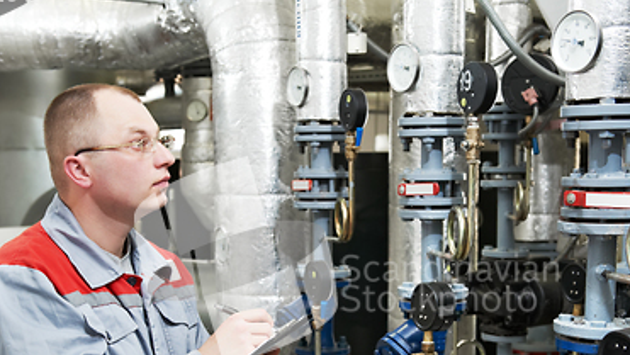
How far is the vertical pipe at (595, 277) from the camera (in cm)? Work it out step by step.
Endpoints: (601, 234), (599, 321)
True size ≈ 19.3 cm
Size in pixels = √((601 - 599)² + (321 - 234)²) = 87 px
Focal length ≈ 770 px
Distance from the camera = focal length × true size / size in pixels = 770 × 19.3 / 87 = 170.8 cm
